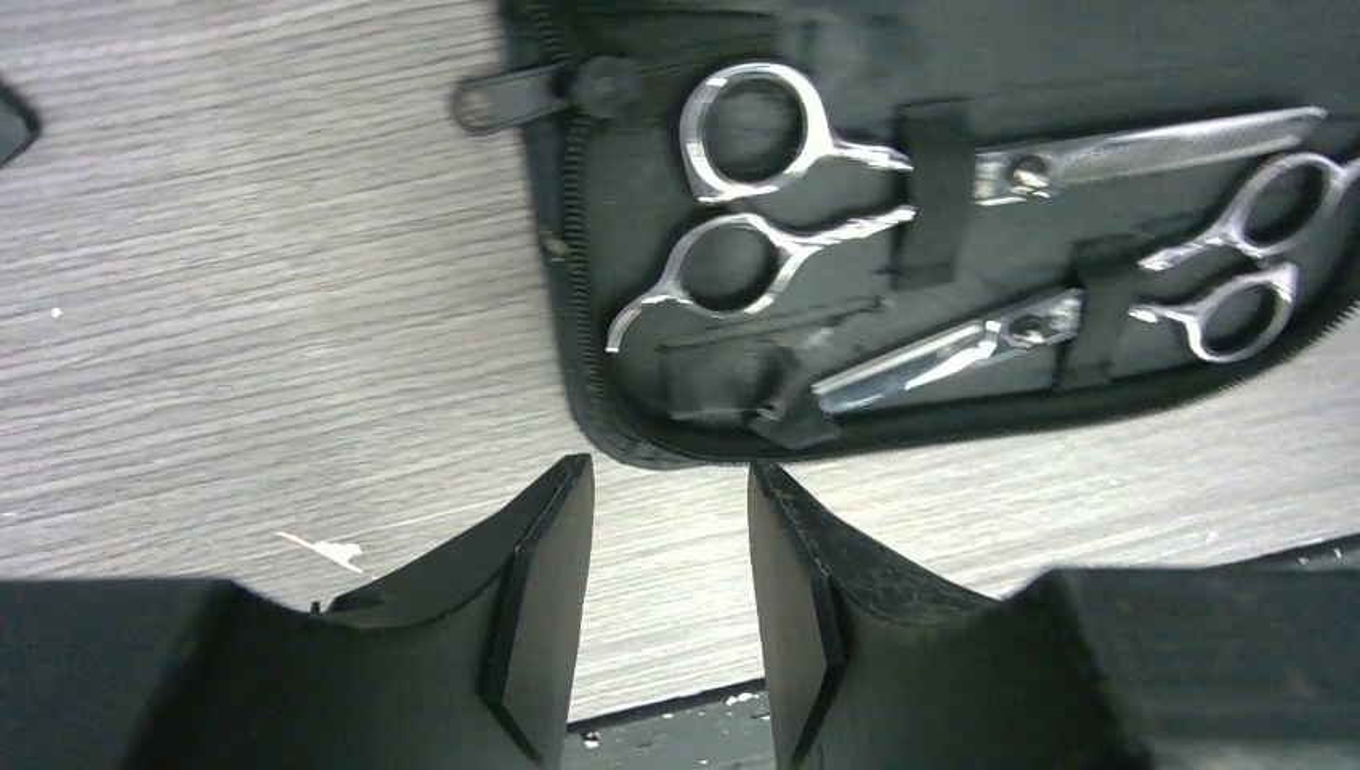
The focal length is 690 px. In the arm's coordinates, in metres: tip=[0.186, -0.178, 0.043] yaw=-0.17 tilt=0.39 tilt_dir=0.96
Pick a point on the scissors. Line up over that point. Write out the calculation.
Scissors: at (1032, 324)
Going straight down, the gripper lands at: (649, 414)
Error right in the image ≈ 0.097 m
Error up in the image ≈ 0.019 m
Image right, in the arm's axes = (cos(yaw), sin(yaw)) = (cos(-0.17), sin(-0.17)) = (0.986, -0.169)
Image up, in the arm's axes = (-sin(yaw), cos(yaw)) = (0.169, 0.986)
Move = error right × image right + error up × image up = 0.097 × (0.986, -0.169) + 0.019 × (0.169, 0.986) = (0.099, 0.002) m
Goal = tip + move = (0.186, -0.178) + (0.099, 0.002) = (0.285, -0.176) m
Distance to move = √(0.099² + 0.002²) = 0.099 m
Lined up before the move (within 0.02 m)? 0.099 ≥ 0.02, so no
